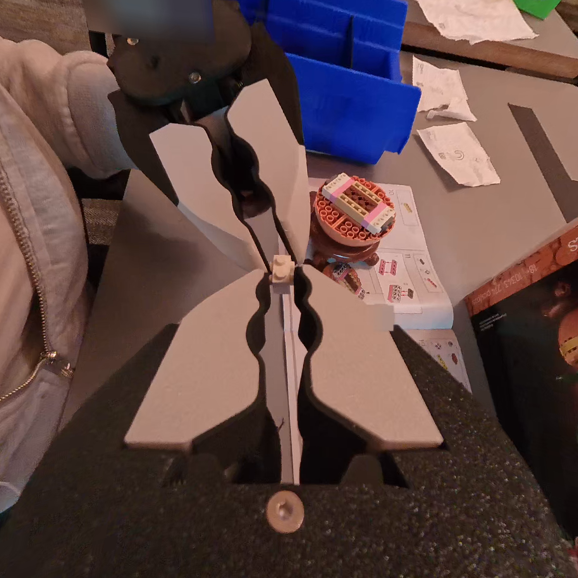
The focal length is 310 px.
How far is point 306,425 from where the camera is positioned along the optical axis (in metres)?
0.076

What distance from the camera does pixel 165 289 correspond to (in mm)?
288

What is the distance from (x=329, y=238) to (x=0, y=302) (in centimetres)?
25.3

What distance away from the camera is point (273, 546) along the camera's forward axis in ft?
0.146

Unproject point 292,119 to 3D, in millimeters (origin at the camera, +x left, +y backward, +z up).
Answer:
(-2, -152, 81)

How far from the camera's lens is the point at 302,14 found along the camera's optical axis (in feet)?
1.424

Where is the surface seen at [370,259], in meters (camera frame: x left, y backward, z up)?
(-0.086, -0.331, 0.031)

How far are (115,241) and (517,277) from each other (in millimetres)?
374

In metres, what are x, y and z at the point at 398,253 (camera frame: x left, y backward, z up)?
(-0.125, -0.356, 0.040)

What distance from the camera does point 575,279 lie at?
23.1cm

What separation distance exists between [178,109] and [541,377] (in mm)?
317

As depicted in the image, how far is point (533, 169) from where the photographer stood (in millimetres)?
473

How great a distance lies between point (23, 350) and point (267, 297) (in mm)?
180

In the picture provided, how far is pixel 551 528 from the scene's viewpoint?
0.050 m

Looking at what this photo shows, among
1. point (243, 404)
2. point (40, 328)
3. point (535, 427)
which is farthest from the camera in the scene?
point (535, 427)

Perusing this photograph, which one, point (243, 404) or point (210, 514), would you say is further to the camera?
point (243, 404)

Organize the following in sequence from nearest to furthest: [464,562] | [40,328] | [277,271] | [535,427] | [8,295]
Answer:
[464,562] → [277,271] → [8,295] → [40,328] → [535,427]

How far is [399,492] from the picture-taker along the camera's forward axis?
0.051 m

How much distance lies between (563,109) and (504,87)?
0.377ft

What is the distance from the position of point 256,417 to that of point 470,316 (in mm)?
329

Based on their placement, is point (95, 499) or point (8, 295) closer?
point (95, 499)

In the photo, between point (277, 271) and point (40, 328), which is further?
point (40, 328)

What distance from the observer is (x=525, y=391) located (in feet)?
0.861
